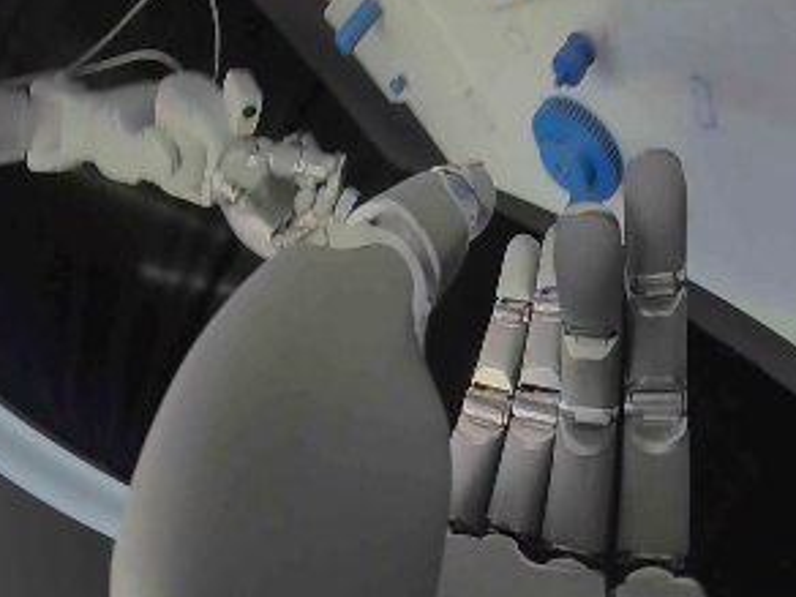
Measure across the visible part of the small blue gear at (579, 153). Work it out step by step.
Real size ~ 5.7 cm
Opposite edges: (539, 107), (612, 192)
Apparent size = sqrt((612 - 539)**2 + (192 - 107)**2) = 112 px
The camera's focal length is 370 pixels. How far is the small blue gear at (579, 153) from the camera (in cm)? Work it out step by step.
Depth = focal length * real size / apparent size = 370 * 5.7 / 112 = 18.8 cm
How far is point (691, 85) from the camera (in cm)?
11.0
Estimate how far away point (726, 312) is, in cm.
19.3
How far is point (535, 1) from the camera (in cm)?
14.4
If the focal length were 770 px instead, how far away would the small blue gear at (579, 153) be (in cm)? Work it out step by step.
Depth = focal length * real size / apparent size = 770 * 5.7 / 112 = 39.2 cm
